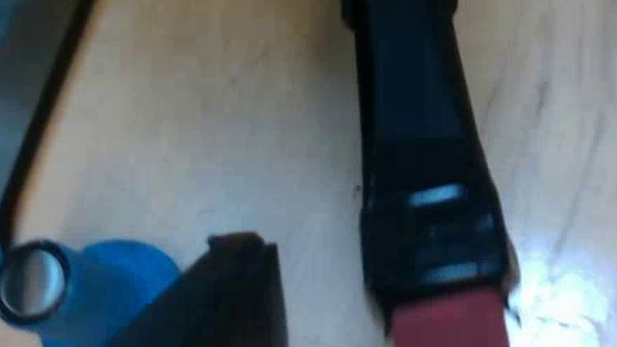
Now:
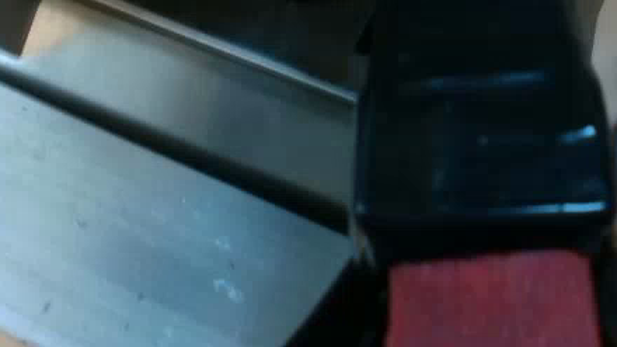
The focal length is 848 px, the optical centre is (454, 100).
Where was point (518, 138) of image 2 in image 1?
moved
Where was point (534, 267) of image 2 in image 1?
moved
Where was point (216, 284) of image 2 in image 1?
out of view
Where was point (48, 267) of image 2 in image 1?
out of view
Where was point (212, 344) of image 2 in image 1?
out of view
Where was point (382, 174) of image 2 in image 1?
moved
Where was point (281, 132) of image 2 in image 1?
out of view
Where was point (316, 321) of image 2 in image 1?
on the gripper
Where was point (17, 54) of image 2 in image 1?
out of view
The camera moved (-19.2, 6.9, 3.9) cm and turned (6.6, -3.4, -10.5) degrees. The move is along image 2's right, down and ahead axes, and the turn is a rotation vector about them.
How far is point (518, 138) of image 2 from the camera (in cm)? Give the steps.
In image 1: it moved, so can't triangulate
Depth ≈ 8.9 cm
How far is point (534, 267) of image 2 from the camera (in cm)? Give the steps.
In image 1: it moved, so can't triangulate
Depth ≈ 8.5 cm
